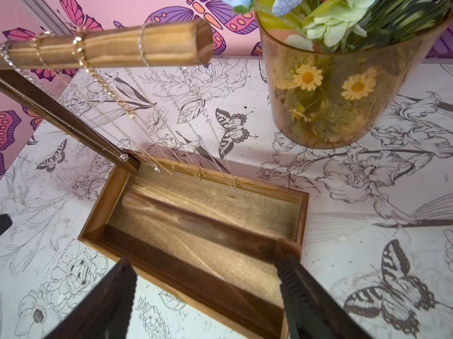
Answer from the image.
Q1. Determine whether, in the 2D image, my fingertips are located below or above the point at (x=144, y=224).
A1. Below

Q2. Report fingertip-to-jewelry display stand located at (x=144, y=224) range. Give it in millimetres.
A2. Approx. 259 millimeters

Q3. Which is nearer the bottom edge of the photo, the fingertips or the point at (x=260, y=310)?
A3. The point at (x=260, y=310)

